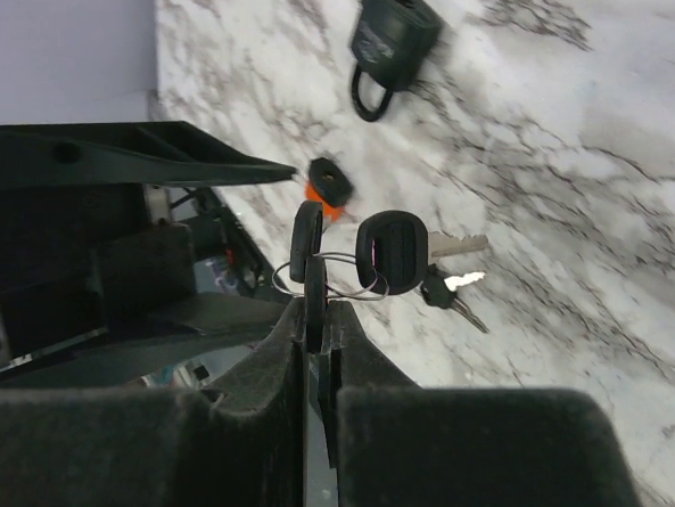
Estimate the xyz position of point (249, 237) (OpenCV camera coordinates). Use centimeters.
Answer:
(-11.4, -2.1, 58.7)

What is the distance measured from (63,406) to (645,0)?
24.4 cm

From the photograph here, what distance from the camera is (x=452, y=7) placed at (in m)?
0.257

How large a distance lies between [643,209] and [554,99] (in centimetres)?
6.9

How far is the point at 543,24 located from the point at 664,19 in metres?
0.053

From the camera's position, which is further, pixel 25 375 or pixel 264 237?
pixel 264 237

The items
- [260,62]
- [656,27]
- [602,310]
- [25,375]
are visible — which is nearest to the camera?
[25,375]

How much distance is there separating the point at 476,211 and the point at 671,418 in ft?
0.500

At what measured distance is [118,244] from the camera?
200mm

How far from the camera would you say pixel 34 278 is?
6.89 inches

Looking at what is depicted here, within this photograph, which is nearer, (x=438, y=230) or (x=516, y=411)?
(x=516, y=411)

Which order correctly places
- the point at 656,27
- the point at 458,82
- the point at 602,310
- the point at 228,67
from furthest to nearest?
the point at 228,67
the point at 458,82
the point at 602,310
the point at 656,27

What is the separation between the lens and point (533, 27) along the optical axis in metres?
0.225

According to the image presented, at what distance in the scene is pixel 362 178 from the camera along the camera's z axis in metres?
0.368

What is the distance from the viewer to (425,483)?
30 mm

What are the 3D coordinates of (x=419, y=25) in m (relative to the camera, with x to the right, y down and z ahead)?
(0.046, -0.129, 0.250)

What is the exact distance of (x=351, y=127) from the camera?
1.181 feet

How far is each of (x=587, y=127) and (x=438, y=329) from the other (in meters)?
0.186

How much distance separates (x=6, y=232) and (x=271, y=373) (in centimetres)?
14.1

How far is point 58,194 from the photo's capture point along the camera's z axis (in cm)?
17.9

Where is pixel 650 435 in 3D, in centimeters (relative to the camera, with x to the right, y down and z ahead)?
(17.1, 9.9, 24.1)

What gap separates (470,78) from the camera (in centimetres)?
26.2

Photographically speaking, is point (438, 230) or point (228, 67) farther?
point (228, 67)
